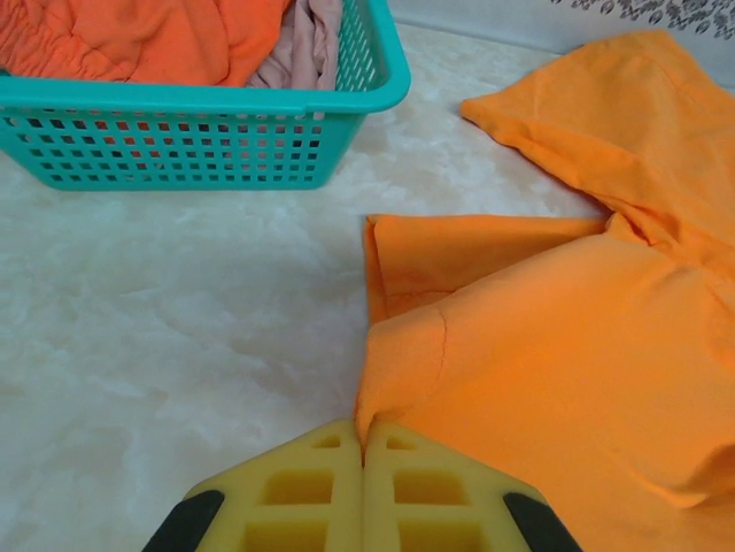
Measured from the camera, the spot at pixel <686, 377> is 28.5 centimetres away.
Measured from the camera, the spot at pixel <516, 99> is 42.3 centimetres away.
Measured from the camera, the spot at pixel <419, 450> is 7.7 centimetres away.
